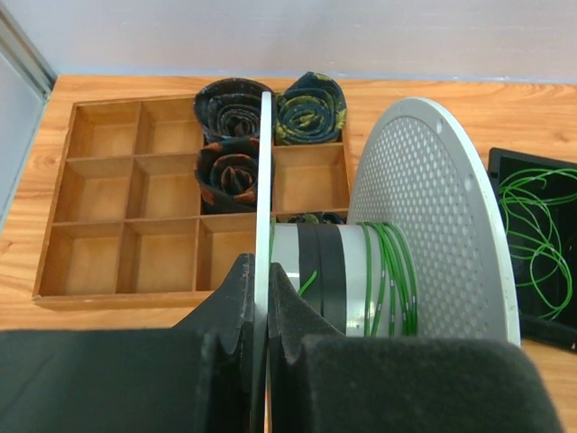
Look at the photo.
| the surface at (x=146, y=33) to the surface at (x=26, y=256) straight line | 0.325 m. |
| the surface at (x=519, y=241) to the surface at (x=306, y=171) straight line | 0.258 m. |
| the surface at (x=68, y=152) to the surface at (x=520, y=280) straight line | 0.544 m. |
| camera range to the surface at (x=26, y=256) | 0.454 m. |
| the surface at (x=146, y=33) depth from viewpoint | 0.506 m. |
